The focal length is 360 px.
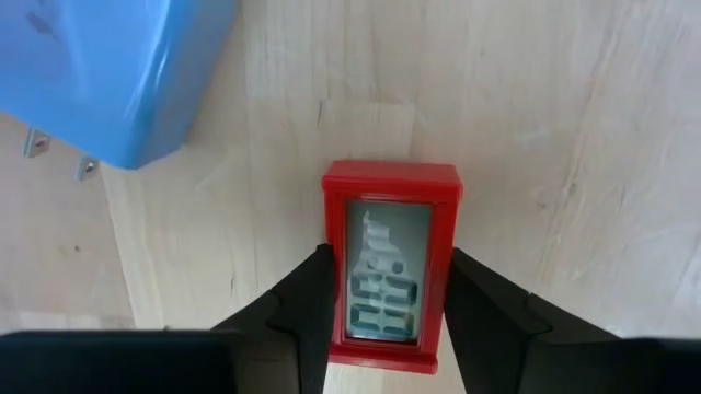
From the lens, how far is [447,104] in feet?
0.326

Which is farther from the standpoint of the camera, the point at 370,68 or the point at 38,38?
the point at 370,68

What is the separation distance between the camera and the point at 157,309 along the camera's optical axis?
0.421 ft

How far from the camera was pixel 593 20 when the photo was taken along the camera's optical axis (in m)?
0.090

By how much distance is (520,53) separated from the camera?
0.308 ft

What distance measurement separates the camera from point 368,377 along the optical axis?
136 millimetres

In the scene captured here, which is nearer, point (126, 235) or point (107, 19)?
point (107, 19)

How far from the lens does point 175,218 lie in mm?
114

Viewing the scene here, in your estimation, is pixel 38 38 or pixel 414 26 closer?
pixel 38 38

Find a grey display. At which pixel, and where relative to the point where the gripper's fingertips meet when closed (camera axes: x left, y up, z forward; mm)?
(391, 263), offset (0, 2, -10)

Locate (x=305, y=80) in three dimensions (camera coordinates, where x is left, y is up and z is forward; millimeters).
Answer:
(13, 33, 98)

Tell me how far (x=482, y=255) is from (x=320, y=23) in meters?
0.086

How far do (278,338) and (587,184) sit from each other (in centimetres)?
10.1

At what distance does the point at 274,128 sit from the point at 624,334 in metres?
0.140

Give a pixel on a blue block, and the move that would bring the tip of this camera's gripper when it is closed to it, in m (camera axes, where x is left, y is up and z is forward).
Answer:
(110,76), offset (0.061, 0.045, -0.037)

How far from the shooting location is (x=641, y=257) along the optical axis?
114 millimetres

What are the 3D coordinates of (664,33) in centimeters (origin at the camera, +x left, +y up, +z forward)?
(-8.1, 4.3, 9.1)

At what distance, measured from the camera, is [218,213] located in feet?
0.373

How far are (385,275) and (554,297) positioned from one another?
2.54 inches
